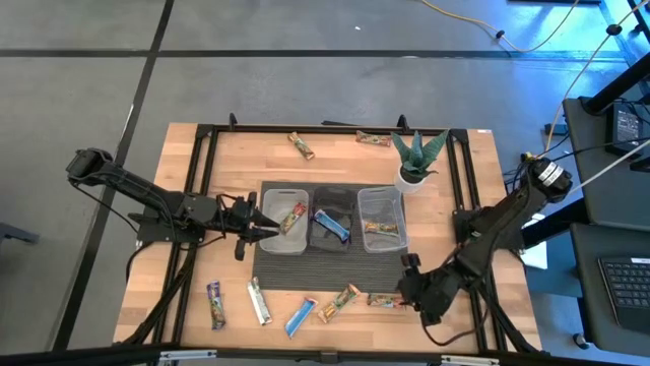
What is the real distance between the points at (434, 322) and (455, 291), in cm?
12.3
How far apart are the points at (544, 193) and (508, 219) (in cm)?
12.0
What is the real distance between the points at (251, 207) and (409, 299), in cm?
45.6
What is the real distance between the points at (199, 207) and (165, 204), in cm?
11.7
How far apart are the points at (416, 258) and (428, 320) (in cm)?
15.5
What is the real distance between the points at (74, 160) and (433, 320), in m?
0.938
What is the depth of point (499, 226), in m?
0.685
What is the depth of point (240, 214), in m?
0.769
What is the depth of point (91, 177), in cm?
74.4
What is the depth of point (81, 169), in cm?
75.9
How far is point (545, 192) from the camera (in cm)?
70.9
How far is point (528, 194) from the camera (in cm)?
65.9
